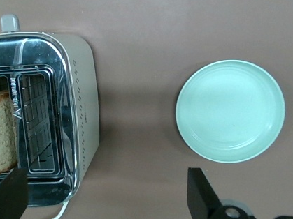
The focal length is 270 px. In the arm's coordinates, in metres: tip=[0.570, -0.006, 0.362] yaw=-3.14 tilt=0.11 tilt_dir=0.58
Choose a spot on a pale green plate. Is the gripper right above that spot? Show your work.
Pale green plate: at (231, 109)
Spot straight below the gripper: (138, 75)
Gap right in the image ≈ 0.176 m
Gap up in the image ≈ -0.066 m
Image right, in the arm's axes = (cos(yaw), sin(yaw)) = (cos(-3.14), sin(-3.14)) = (-1.000, -0.002)
Image up, in the arm's axes = (-sin(yaw), cos(yaw)) = (0.002, -1.000)
Move = gap right * image right + gap up * image up = 0.176 * (-1.000, -0.002) + (-0.066) * (0.002, -1.000) = (-0.176, 0.066) m
Target = tip + move = (0.570, -0.006) + (-0.176, 0.066) = (0.394, 0.060) m
Length of the move = sqrt((-0.176)^2 + 0.066^2) = 0.188 m
Lined up (within 0.02 m)? 0.188 >= 0.02, so no
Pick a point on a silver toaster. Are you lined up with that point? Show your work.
Silver toaster: at (78, 109)
Spot straight below the gripper: (138, 75)
Gap right in the image ≈ -0.076 m
Gap up in the image ≈ -0.022 m
Image right, in the arm's axes = (cos(yaw), sin(yaw)) = (cos(-3.14), sin(-3.14)) = (-1.000, -0.002)
Image up, in the arm's axes = (-sin(yaw), cos(yaw)) = (0.002, -1.000)
Move = gap right * image right + gap up * image up = -0.076 * (-1.000, -0.002) + (-0.022) * (0.002, -1.000) = (0.076, 0.022) m
Target = tip + move = (0.570, -0.006) + (0.076, 0.022) = (0.646, 0.016) m
Length of the move = sqrt(0.076^2 + 0.022^2) = 0.079 m
Lined up (within 0.02 m)? 0.079 >= 0.02, so no
